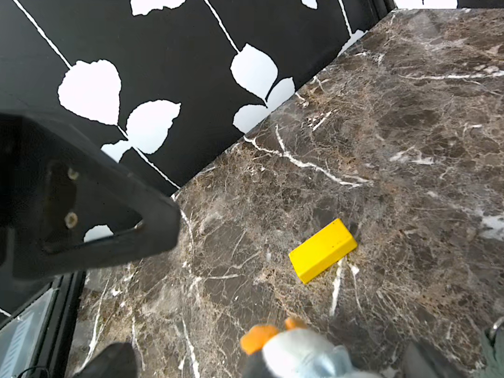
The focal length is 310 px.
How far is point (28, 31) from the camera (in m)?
0.445
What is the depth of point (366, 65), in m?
0.486
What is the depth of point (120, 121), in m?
0.532
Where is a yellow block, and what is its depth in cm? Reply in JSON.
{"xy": [323, 250], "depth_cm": 28.5}
